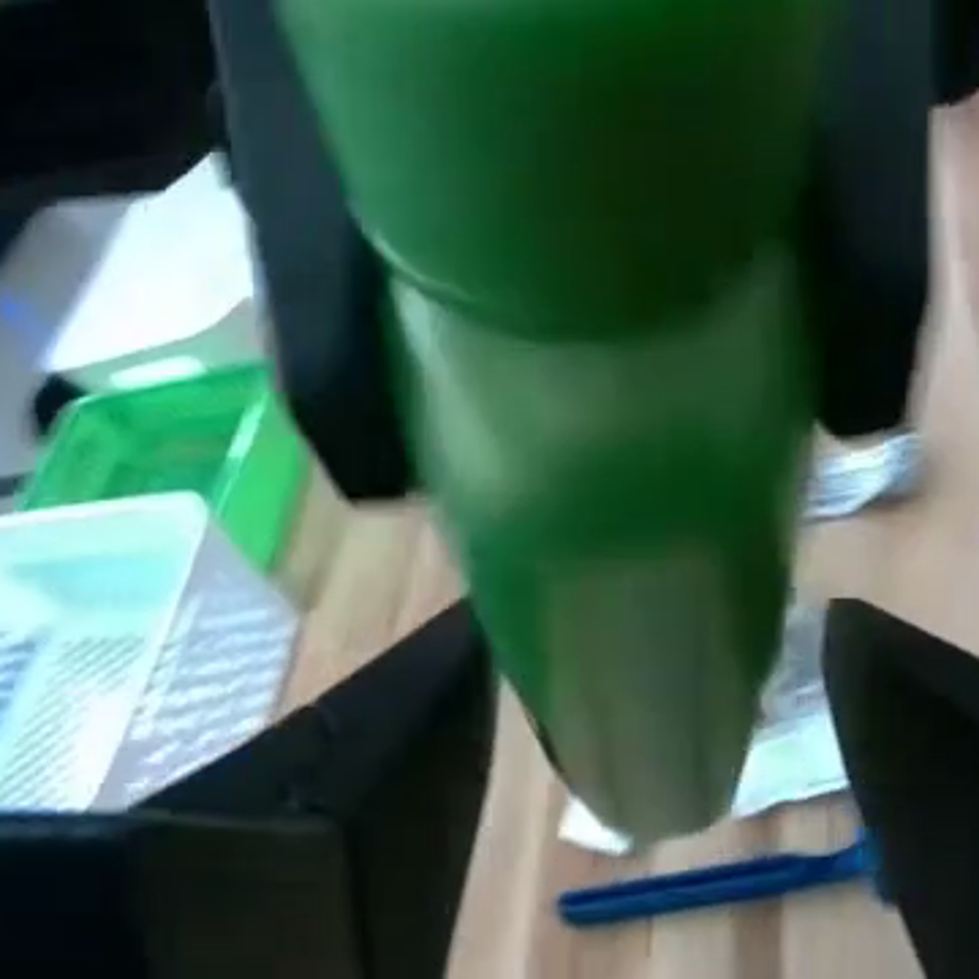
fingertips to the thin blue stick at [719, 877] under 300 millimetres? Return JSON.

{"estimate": true}

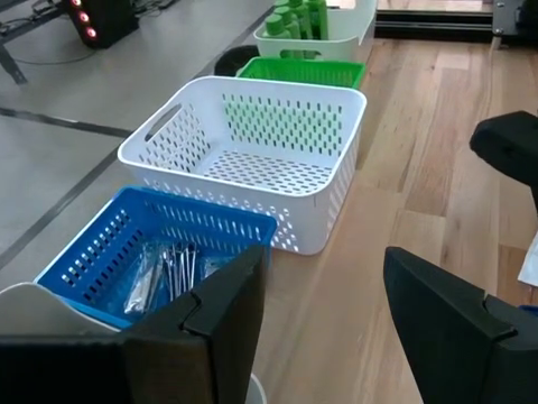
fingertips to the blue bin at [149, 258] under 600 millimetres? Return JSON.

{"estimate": true}

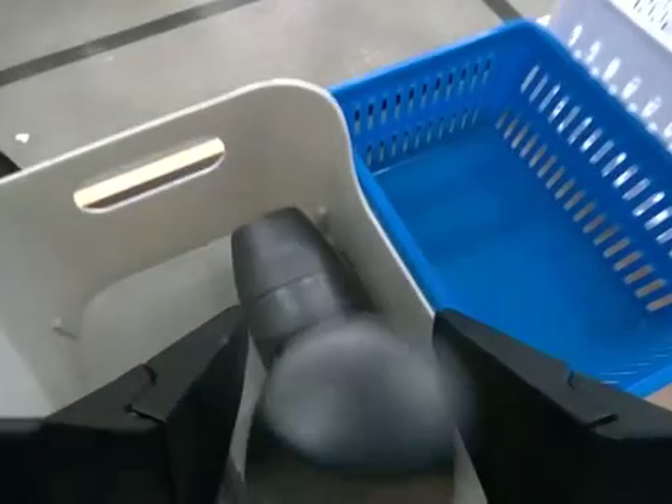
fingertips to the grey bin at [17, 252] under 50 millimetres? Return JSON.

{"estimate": false}

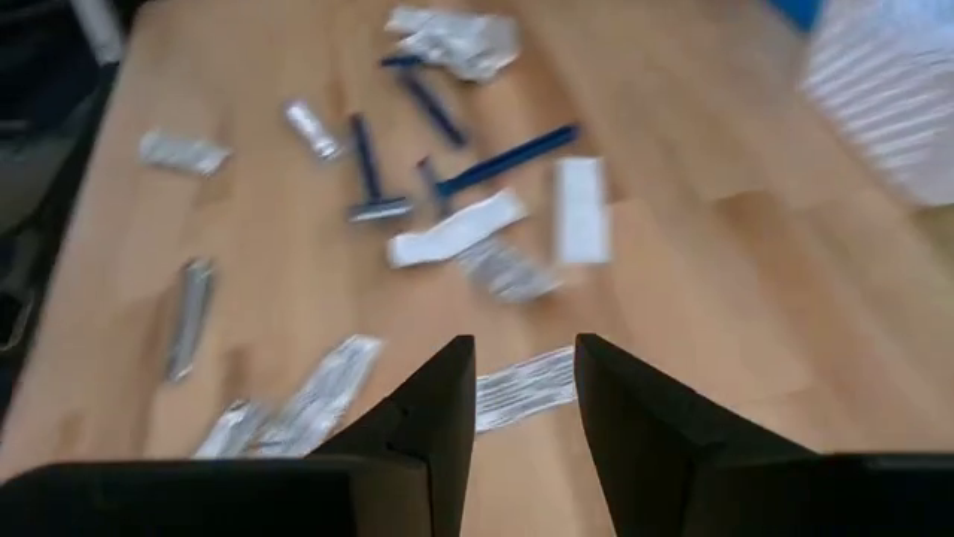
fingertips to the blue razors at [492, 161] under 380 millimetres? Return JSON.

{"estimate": true}

